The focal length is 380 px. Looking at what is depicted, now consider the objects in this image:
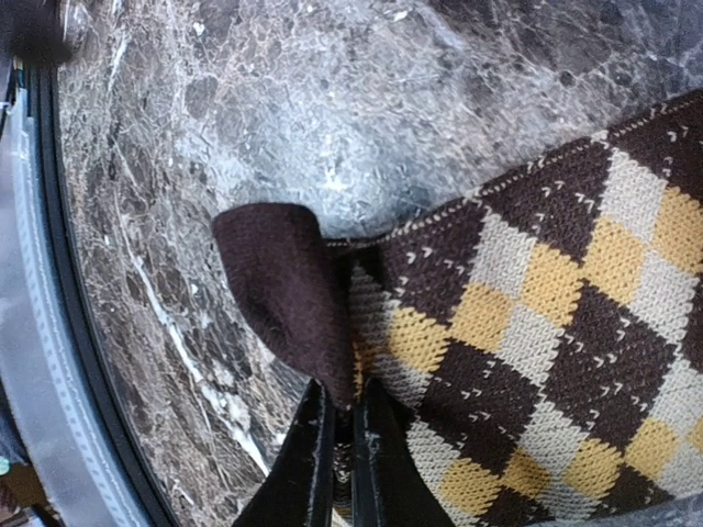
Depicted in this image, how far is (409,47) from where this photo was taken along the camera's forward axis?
3.11 inches

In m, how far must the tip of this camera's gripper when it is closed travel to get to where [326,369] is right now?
0.01

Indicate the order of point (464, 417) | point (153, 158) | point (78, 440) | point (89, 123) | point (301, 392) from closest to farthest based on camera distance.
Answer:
point (464, 417) → point (301, 392) → point (153, 158) → point (89, 123) → point (78, 440)

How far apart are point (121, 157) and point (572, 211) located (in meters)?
0.17

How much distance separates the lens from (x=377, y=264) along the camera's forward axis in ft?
0.26

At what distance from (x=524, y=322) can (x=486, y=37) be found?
62 millimetres

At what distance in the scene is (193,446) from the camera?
14.1 centimetres

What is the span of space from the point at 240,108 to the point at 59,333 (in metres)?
0.21

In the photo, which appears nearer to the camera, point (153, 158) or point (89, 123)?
point (153, 158)

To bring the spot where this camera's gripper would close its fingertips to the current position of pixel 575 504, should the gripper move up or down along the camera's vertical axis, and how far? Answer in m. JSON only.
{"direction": "down", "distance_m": 0.022}

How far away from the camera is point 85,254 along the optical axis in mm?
172

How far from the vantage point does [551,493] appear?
0.06 meters

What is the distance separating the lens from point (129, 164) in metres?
0.14

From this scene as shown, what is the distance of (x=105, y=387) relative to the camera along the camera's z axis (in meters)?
0.18

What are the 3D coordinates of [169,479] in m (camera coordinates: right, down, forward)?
(-0.088, 0.111, 0.159)

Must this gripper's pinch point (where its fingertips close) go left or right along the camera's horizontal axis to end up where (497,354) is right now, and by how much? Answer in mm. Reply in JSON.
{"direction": "right", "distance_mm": 30}

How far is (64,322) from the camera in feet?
0.67

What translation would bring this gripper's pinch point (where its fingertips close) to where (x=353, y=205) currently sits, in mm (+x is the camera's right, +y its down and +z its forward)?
(2, -44, 11)

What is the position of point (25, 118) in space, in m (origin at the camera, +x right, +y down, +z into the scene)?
(-0.261, -0.122, 0.221)

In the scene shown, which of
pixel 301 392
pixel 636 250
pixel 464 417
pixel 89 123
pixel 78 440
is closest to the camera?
pixel 636 250

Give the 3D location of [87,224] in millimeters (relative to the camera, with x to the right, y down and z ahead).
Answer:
(-134, -21, 168)

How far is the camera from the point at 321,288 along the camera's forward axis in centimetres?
7.0

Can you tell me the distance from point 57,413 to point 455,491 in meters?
0.33

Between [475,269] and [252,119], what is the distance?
3.01 inches

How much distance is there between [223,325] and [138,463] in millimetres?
135

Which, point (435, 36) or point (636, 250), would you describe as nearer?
point (636, 250)

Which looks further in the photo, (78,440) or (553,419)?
(78,440)
